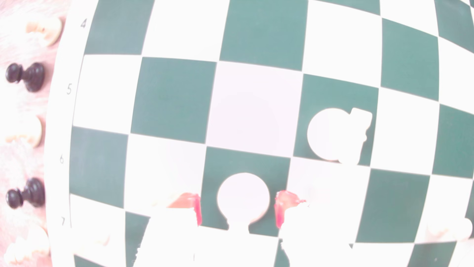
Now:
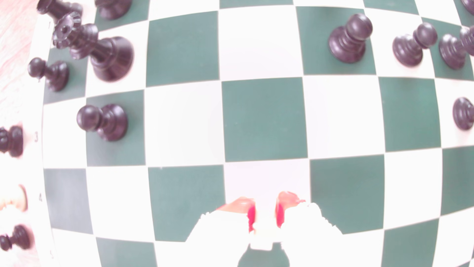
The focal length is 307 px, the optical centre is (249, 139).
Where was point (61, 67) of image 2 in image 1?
out of view
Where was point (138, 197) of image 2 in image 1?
[214, 15]
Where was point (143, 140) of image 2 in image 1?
out of view
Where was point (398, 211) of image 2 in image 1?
[450, 91]
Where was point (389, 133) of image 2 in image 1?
[440, 24]
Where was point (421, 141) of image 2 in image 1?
[463, 42]
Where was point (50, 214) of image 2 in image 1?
[90, 38]
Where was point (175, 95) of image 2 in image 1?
out of view
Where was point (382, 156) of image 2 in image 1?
[436, 38]
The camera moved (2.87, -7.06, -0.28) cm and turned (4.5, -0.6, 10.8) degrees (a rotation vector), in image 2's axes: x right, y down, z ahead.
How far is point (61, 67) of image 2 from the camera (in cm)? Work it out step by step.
Match in image 1: out of view, so can't triangulate
Estimated depth: about 13.3 cm
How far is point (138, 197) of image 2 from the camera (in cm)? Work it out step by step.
Match in image 1: (214, 15)
Lens distortion: too large to triangulate
Estimated depth: about 13.5 cm
